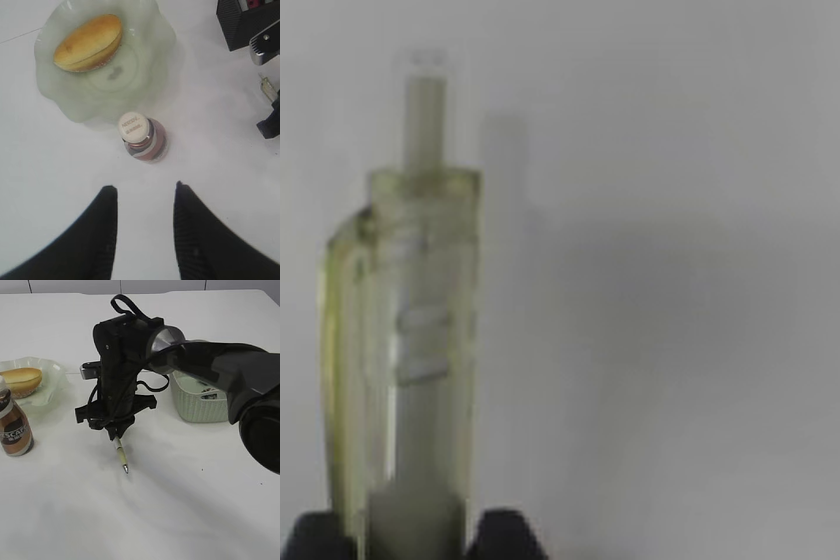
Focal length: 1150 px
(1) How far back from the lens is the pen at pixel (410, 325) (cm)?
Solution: ~10.9 cm
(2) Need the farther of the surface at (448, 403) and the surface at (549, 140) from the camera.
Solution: The surface at (549, 140)
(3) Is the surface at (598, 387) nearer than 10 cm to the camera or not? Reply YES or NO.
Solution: NO
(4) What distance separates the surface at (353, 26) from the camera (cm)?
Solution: ~13.6 cm
